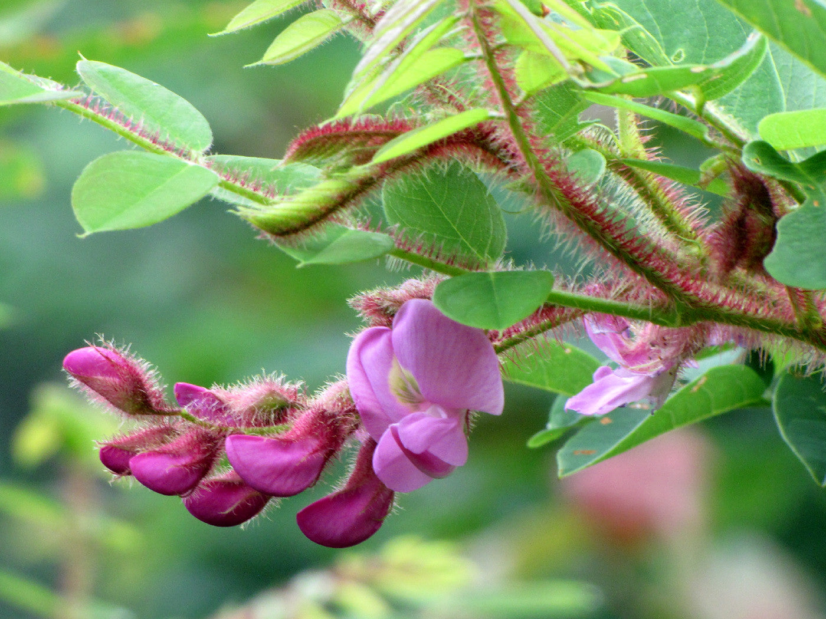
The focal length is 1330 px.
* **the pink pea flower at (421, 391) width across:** 2.0 centimetres
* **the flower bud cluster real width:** 2.1 centimetres
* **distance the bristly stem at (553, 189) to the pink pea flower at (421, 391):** 3.2 centimetres
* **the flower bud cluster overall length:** 4.7 centimetres
